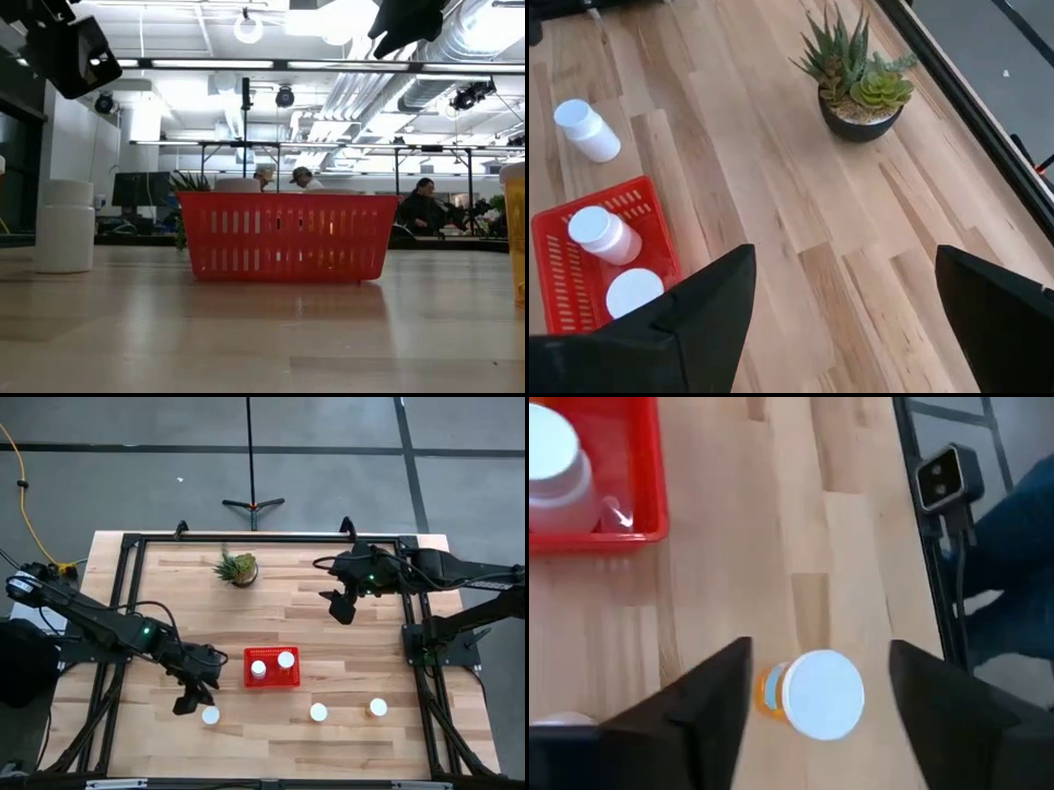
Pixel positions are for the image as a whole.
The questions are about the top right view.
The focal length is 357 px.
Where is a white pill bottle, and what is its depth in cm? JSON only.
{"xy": [587, 129], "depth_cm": 37.5}
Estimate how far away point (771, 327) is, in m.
0.356
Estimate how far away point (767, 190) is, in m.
0.419
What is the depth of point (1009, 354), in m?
0.072
